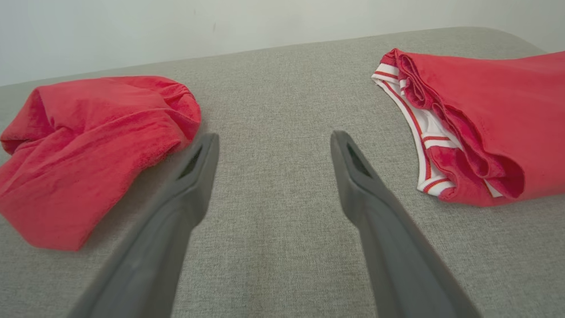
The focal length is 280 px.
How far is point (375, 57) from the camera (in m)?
0.36
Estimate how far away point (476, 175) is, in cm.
17.9
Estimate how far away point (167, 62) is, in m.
0.44
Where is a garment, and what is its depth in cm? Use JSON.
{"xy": [529, 125], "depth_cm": 18.9}
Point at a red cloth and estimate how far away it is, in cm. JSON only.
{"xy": [94, 128], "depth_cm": 19.6}
